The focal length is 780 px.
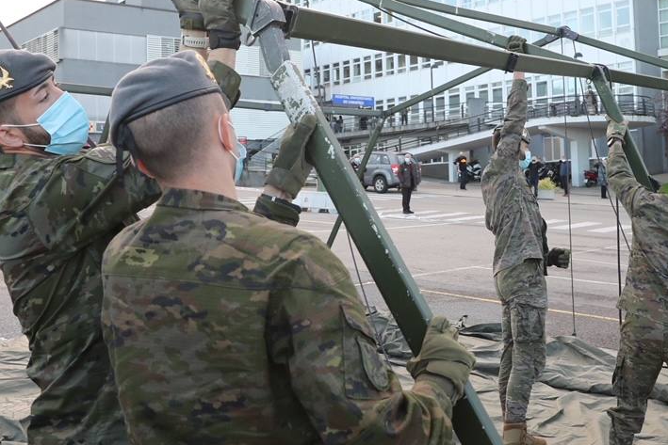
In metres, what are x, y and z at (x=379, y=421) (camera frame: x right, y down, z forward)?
(0.09, 0.39, 1.58)

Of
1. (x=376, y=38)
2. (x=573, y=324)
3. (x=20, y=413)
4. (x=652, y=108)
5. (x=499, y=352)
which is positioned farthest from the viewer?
(x=652, y=108)

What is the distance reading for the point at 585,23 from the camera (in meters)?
41.5

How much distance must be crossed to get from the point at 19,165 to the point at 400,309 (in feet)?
4.24

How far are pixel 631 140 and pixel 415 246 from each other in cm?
1280

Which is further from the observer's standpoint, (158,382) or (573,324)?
(573,324)

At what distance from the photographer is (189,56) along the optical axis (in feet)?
6.10

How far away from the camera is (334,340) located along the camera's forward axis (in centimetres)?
158

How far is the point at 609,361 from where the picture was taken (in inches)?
293

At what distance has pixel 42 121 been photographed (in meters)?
2.61

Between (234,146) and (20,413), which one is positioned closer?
(234,146)

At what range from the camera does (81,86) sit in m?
6.36

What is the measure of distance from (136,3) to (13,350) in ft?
143

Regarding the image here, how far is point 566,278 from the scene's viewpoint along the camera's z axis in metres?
13.6

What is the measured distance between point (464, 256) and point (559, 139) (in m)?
27.0

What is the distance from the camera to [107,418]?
251 cm

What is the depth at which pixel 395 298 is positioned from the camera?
6.95ft

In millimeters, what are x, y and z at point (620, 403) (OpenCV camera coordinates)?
(1606, 1012, 4350)

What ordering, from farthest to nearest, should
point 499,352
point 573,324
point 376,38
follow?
1. point 573,324
2. point 499,352
3. point 376,38

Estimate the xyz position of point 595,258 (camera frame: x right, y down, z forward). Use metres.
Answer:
(5.43, 0.75, 15.90)

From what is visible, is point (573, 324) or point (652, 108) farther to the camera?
point (652, 108)

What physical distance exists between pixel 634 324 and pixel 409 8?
3174 mm

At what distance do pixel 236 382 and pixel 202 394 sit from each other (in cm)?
8
